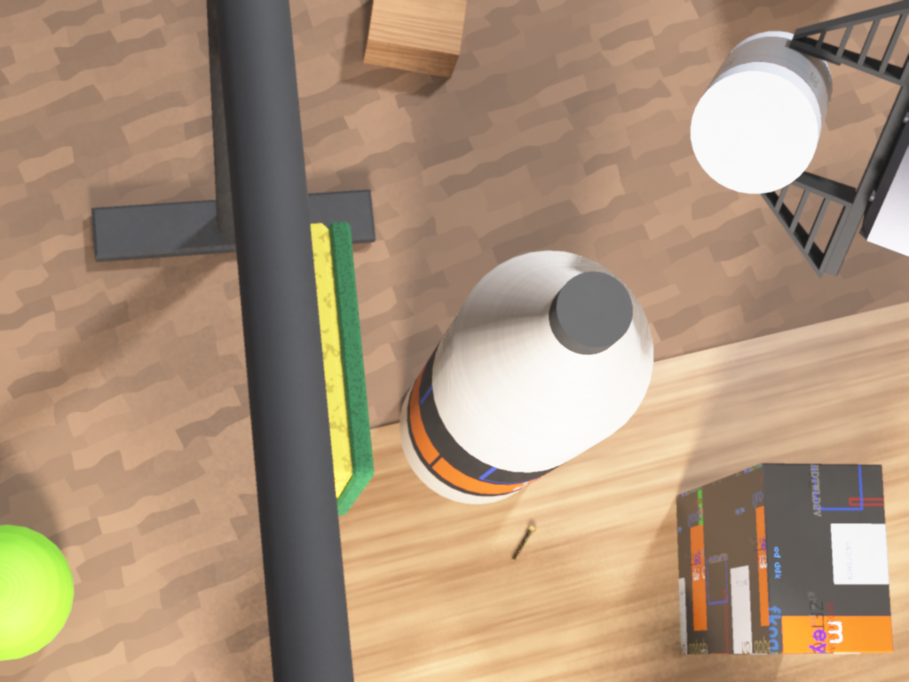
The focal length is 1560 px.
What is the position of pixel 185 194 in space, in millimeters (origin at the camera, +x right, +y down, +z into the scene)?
(-157, -85, 906)

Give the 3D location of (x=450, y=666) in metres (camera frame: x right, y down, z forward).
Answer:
(-0.002, 0.182, 0.871)

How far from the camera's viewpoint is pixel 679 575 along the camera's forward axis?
35.26 inches

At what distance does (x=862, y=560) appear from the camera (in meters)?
0.75

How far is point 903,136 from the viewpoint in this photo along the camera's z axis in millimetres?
600

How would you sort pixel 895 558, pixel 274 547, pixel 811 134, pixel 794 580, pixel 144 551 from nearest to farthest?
1. pixel 274 547
2. pixel 811 134
3. pixel 794 580
4. pixel 144 551
5. pixel 895 558

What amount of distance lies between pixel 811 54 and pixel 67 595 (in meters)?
0.47

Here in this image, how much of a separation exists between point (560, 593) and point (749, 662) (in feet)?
0.38

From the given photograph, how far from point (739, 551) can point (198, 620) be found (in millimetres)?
298

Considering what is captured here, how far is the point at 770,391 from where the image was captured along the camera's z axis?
928 millimetres

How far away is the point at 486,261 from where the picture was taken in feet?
3.03

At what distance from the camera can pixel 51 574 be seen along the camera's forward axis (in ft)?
2.63

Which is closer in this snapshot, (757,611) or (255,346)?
(255,346)

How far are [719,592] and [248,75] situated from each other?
49.2 centimetres

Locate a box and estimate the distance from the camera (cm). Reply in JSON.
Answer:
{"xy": [785, 562], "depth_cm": 74.9}

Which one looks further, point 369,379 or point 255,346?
point 369,379

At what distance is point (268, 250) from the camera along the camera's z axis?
1.339 ft

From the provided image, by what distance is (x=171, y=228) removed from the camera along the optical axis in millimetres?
887
